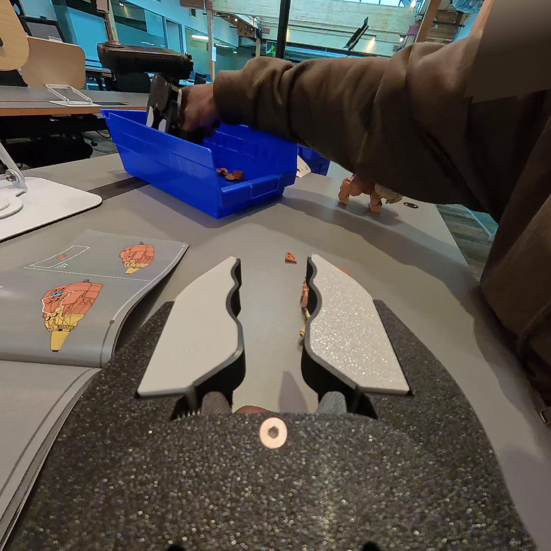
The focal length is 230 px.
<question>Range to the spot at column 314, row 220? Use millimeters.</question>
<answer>414</answer>
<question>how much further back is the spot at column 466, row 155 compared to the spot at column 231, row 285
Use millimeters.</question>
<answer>184</answer>
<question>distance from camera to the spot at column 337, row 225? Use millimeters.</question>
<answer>415</answer>
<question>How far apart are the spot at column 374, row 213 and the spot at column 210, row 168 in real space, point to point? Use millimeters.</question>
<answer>343</answer>
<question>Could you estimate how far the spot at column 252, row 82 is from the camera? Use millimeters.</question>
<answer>371</answer>
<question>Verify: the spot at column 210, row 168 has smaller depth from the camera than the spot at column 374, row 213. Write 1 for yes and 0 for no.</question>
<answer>1</answer>
